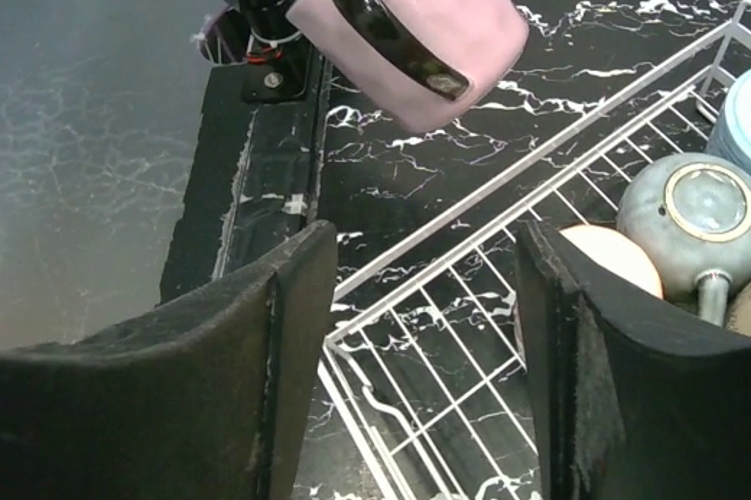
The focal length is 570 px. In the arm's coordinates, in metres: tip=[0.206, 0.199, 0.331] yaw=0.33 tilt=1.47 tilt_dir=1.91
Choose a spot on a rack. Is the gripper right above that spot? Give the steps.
Rack: at (442, 425)
Spot straight below the gripper: (474, 431)
Gap right in the picture ≈ -0.024 m
Gap up in the picture ≈ 0.005 m
Picture right, in the arm's axes = (cos(yaw), sin(yaw)) = (cos(0.33), sin(0.33)) = (0.946, 0.324)
Picture up, in the arm's axes = (-sin(yaw), cos(yaw)) = (-0.324, 0.946)
Move = gap right * picture right + gap up * picture up = -0.024 * (0.946, 0.324) + 0.005 * (-0.324, 0.946) = (-0.024, -0.003) m
New position = tip + move = (0.206, 0.199) + (-0.024, -0.003) = (0.182, 0.196) m
Length of the move = sqrt((-0.024)^2 + (-0.003)^2) = 0.024 m
Lined up (within 0.02 m)? 0.024 >= 0.02, so no
